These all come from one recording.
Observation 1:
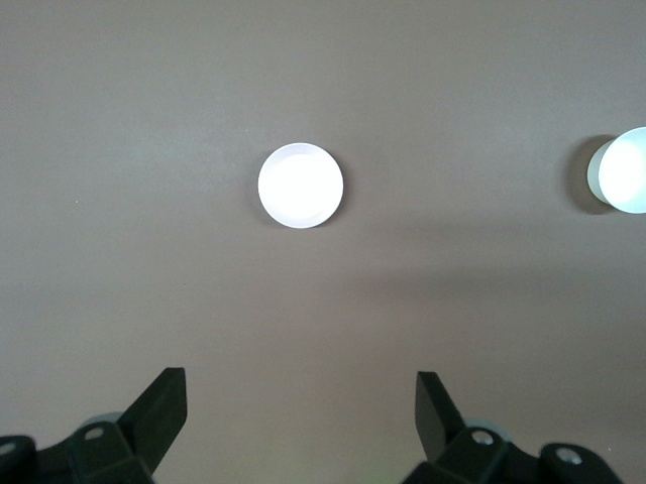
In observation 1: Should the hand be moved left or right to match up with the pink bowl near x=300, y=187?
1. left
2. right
1

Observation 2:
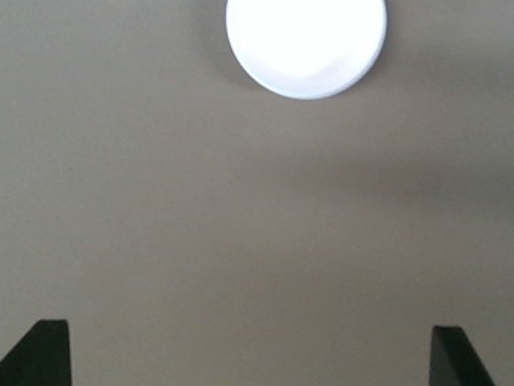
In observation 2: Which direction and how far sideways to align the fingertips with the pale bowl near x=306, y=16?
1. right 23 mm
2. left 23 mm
1

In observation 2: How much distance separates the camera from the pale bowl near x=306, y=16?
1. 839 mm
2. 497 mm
2

